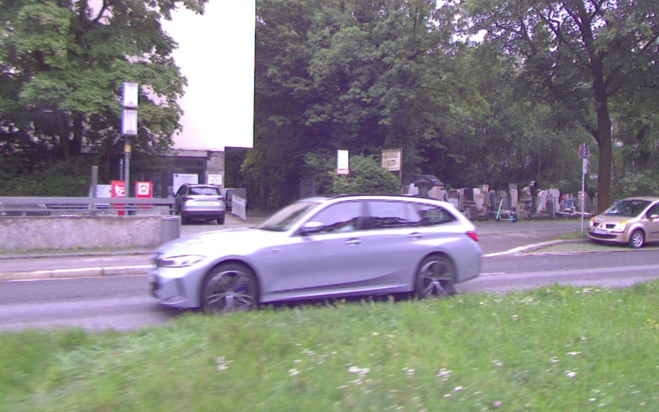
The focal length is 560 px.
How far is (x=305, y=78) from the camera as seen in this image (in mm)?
29778

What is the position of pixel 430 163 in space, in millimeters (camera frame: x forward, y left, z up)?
(37044, -6783, 2728)

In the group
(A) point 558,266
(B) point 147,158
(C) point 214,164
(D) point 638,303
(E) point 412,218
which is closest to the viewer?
(D) point 638,303

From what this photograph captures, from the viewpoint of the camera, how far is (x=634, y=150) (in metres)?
39.1

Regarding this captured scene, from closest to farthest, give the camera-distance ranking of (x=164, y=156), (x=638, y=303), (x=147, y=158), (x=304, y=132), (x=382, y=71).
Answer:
(x=638, y=303) < (x=147, y=158) < (x=164, y=156) < (x=382, y=71) < (x=304, y=132)

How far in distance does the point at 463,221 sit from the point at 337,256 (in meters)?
2.07

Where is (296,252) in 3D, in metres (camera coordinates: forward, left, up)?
(6.83, 0.40, -0.55)

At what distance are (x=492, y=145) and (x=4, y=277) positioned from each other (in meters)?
36.3

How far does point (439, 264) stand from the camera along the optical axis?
7679mm

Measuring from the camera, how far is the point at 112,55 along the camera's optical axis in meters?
19.0

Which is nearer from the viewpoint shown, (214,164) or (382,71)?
(382,71)

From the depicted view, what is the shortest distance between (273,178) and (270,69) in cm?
1325

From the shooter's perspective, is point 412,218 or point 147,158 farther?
point 147,158

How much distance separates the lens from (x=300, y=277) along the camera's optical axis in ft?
22.8

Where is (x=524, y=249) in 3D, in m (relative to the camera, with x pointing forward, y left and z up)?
(14.85, -5.25, -1.11)

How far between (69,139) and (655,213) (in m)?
20.9

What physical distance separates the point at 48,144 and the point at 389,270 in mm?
19558

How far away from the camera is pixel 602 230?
18.0 meters

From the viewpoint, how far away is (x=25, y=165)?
829 inches

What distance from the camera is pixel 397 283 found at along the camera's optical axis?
7364 millimetres

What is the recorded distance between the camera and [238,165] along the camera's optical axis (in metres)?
47.8

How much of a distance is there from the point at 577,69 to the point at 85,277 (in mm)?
19814
